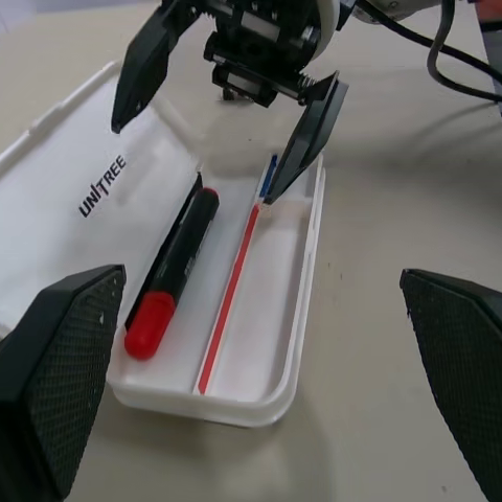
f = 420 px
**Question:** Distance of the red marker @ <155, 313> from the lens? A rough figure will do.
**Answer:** Close to 21 centimetres.

